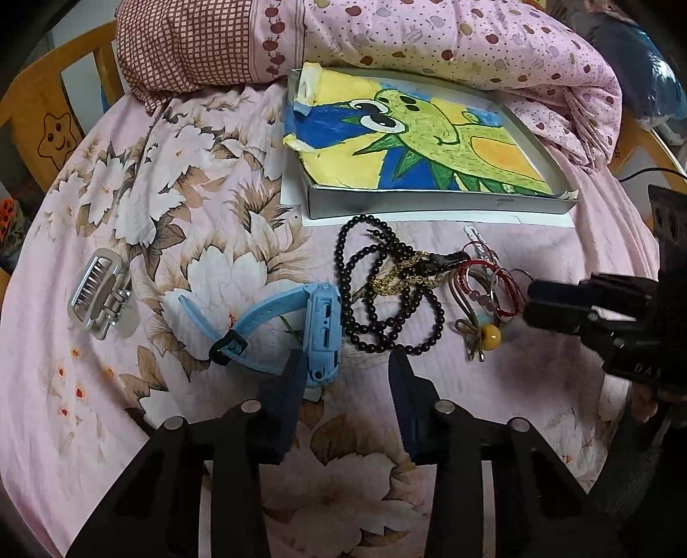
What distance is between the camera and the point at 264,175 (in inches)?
8.41

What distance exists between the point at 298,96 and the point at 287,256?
0.219 m

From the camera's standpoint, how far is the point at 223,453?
0.056 m

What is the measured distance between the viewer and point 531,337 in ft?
0.579

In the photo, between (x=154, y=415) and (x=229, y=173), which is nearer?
(x=154, y=415)

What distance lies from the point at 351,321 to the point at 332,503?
0.112 metres

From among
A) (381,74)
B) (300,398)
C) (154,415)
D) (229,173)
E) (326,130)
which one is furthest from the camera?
(381,74)

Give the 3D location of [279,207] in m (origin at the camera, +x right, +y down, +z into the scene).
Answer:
(-0.053, -0.066, 0.202)

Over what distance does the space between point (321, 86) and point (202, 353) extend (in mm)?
336

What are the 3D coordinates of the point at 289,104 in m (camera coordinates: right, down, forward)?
(-0.055, -0.183, 0.210)

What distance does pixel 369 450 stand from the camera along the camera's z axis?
0.131m

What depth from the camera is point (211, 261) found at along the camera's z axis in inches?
6.68

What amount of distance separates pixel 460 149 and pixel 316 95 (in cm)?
19.3

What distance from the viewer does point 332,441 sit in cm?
13.3

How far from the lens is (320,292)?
0.462ft

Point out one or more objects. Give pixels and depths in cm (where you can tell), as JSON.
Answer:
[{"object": "rolled pink quilt", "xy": [429, 38]}, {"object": "black bead necklace", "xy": [386, 295]}, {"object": "yellow bead", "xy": [490, 335], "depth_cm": 15.4}, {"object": "blue watch", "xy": [322, 330], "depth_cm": 12.9}, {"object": "wooden bed rail", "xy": [43, 112]}, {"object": "gold chain", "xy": [418, 282]}]

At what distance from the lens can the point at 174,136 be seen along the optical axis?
0.229 m

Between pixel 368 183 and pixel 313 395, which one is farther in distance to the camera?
pixel 368 183
